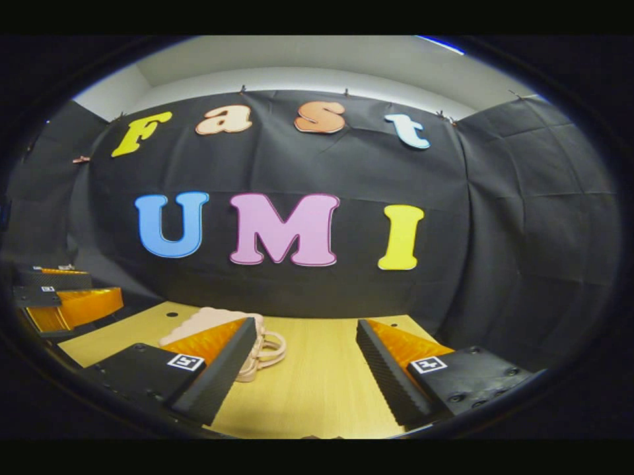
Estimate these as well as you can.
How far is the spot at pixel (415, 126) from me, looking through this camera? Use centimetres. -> approximately 62.3 centimetres
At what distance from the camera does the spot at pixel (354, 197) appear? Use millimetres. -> approximately 653 millimetres
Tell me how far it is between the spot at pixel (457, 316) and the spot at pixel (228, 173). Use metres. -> approximately 1.194 metres
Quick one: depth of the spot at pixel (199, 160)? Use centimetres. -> approximately 59.5 centimetres
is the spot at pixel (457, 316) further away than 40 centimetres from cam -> yes
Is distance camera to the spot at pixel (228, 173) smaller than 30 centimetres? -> no
